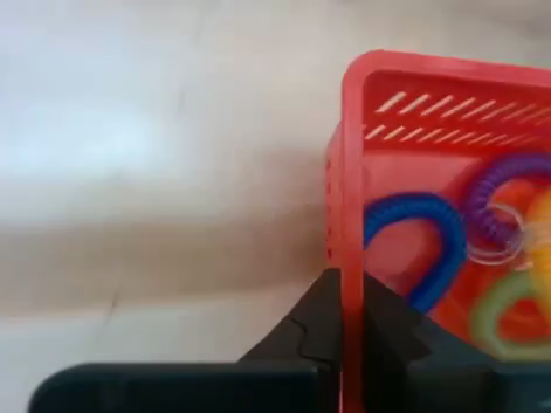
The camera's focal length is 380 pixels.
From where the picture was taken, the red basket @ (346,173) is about 0.079 metres away.
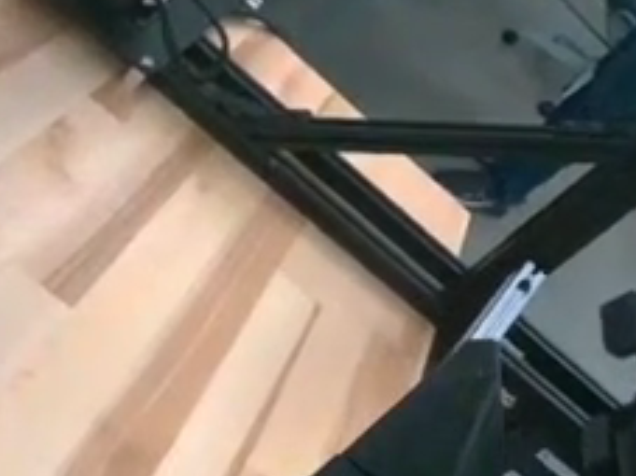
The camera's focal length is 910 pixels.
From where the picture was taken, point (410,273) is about 0.771 metres away.
